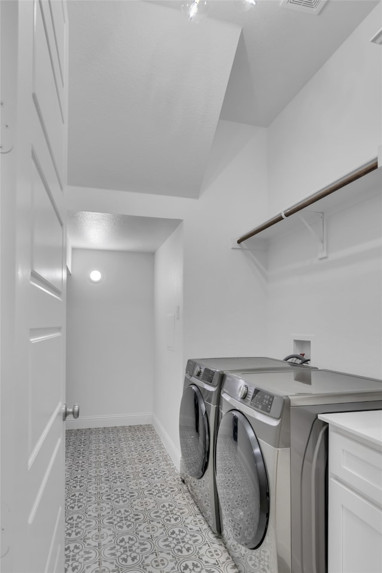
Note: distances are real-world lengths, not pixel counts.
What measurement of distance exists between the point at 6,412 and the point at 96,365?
353 cm

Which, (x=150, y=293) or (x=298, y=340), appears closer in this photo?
(x=298, y=340)

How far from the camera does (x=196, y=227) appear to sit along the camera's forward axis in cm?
288

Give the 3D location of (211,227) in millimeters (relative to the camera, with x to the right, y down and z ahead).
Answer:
(162, -464, 2912)

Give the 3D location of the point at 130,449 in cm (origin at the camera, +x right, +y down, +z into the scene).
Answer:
(-53, 142, 324)

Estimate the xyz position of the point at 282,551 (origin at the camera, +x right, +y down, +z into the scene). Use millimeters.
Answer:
(332, 960, 1345)

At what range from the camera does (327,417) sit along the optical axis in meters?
1.35

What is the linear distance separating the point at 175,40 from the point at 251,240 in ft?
4.67

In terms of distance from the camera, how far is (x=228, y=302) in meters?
2.91

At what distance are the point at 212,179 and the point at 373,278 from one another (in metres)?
1.53

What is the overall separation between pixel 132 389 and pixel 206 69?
10.2ft

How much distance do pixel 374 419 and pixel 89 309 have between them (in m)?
3.12

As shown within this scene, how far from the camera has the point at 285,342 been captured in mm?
2691

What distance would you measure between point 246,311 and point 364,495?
72.0 inches

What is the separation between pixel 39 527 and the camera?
78 cm

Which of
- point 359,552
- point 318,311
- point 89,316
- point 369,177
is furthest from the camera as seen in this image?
point 89,316

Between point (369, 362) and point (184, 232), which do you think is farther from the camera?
point (184, 232)

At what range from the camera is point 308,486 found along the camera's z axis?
1.36 meters

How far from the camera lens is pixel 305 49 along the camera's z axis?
87.7 inches

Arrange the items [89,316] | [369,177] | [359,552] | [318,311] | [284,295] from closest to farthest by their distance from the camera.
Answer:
1. [359,552]
2. [369,177]
3. [318,311]
4. [284,295]
5. [89,316]

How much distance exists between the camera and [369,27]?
197 centimetres

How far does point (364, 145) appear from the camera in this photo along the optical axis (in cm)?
198

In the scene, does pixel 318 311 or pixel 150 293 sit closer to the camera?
pixel 318 311
